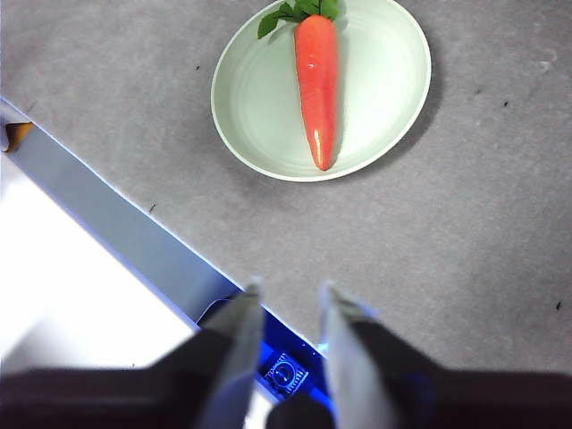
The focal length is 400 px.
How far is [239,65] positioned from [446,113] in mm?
209

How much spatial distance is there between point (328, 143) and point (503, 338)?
200 millimetres

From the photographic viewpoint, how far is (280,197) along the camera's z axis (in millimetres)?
364

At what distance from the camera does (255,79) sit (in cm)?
41.0

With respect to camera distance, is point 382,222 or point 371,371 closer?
point 371,371

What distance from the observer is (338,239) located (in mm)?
340

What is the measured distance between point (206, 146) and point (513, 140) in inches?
10.79

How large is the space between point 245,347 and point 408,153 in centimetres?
28.1

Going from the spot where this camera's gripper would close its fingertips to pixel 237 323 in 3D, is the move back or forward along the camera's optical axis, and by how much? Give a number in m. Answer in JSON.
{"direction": "back", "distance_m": 0.035}

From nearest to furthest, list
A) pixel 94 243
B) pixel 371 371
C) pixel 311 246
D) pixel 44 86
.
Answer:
1. pixel 371 371
2. pixel 311 246
3. pixel 94 243
4. pixel 44 86

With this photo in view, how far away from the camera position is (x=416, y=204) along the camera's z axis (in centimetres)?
33.2

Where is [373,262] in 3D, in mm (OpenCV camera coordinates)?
(65, 40, 327)

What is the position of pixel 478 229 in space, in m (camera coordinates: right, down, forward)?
(0.143, 0.012, 0.313)

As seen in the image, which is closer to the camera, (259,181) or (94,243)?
(259,181)

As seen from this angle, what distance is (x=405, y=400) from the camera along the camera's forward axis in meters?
0.066

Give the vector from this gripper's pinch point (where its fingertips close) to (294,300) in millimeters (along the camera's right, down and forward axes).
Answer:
(1, 47, 199)

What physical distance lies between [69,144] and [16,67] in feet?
0.526

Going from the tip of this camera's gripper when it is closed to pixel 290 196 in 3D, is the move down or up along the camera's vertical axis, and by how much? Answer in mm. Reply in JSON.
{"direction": "up", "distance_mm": 41}

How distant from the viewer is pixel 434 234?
0.321 metres

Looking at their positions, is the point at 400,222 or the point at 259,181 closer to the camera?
the point at 400,222

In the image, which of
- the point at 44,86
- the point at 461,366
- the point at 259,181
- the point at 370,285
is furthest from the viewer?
the point at 44,86

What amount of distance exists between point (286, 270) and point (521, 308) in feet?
0.585

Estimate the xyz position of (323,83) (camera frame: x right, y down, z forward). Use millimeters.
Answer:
(27, -114, 356)

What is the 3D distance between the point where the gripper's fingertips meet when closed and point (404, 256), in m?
0.208

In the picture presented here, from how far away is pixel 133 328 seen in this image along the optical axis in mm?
361

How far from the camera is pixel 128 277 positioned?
14.88 inches

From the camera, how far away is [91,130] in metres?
0.440
